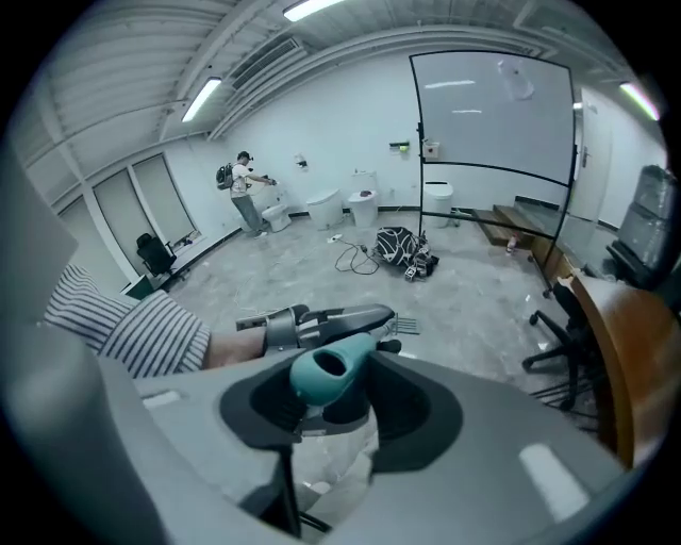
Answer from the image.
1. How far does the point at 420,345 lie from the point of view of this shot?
Approximately 81.6 centimeters.
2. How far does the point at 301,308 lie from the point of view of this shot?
Approximately 20.3 centimeters.
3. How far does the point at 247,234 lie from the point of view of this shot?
Approximately 336.3 centimeters.
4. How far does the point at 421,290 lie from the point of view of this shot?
Approximately 113.9 centimeters.
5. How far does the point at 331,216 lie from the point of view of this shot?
Approximately 244.5 centimeters.
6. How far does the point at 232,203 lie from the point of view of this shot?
Approximately 352.4 centimeters.
